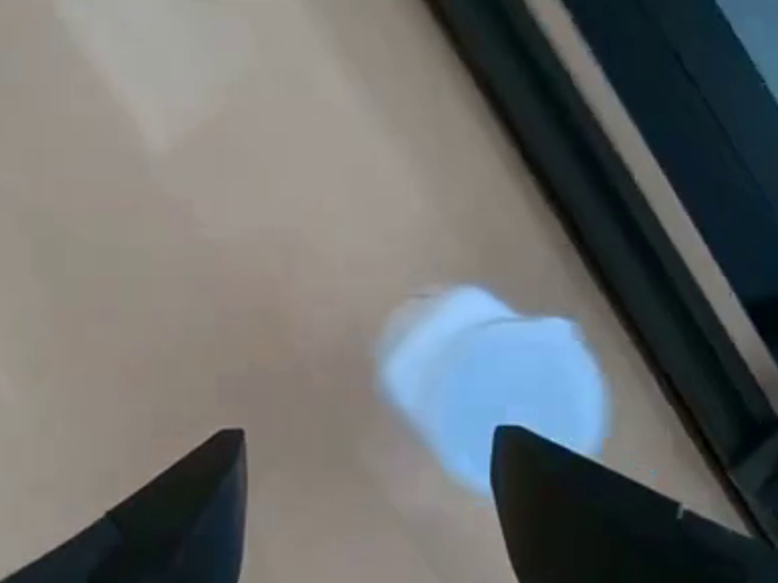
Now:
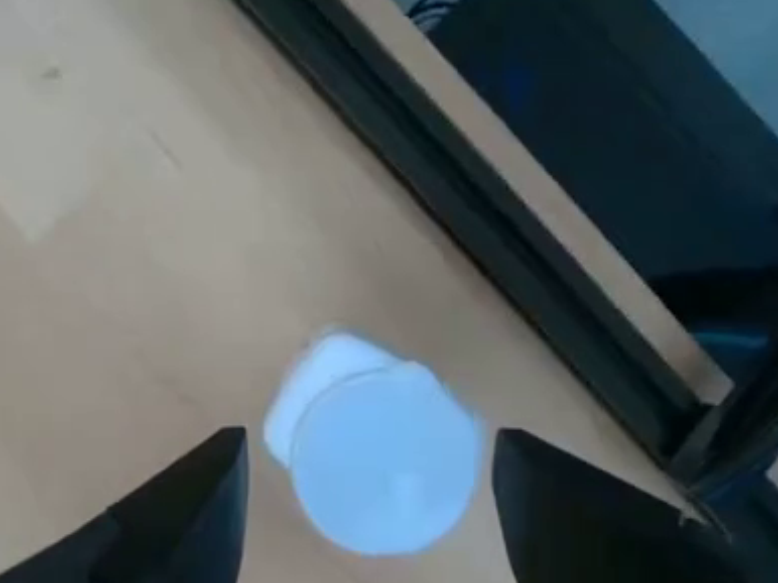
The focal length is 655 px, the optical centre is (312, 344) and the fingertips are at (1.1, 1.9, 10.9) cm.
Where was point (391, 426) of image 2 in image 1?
[528, 373]
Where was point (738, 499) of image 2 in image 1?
out of view
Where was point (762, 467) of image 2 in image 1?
out of view
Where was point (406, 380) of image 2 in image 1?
[543, 331]
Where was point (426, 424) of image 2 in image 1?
[561, 376]
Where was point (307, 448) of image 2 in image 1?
[436, 390]
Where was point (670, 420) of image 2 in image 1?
[741, 429]
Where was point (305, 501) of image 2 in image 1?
[434, 440]
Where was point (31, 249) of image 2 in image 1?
[153, 162]
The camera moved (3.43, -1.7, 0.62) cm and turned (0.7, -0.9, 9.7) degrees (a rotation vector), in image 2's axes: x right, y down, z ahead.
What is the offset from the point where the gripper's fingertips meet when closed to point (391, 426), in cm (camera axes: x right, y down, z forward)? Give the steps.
Same point in image 1: (528, 373)
Lens distortion: small
Without the rotation = (528, 373) rotated by (-0.7, 0.9, -9.7) degrees = (542, 343)
Shift in x = 542 - 391 = 151 px
Pixels from centre = 542 - 312 = 230 px
Depth = (focal length * move right - pixels from centre * move ahead) / shift = (655 * 3.43 - 230 * 0.62) / 151 = (2246.65 - 142.6) / 151 = 2104.05 / 151 = 13.9 cm
Right of the camera = (x - centre x) * depth / focal length = (391 - 312) * 13.9 / 655 = 1.7 cm
Down from the camera = (y - centre y) * depth / focal length = (426 - 344) * 13.9 / 655 = 1.7 cm
From the fingertips = (right, down, depth) - fingertips = (1.7, 1.7, 13.9) - (1.1, 1.9, 10.9) = (0.6, -0.2, 3.0) cm
Between the fingers? no
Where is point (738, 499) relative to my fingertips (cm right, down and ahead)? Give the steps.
Same point in image 1: out of view, so can't triangulate
Estimated depth: about 19.3 cm
Right of the camera: about 12.7 cm
Down from the camera: about 4.6 cm
From the fingertips = (right, down, depth) - fingertips = (12.7, 4.6, 19.3) - (1.1, 1.9, 10.9) = (11.6, 2.7, 8.4) cm
Between the fingers? no
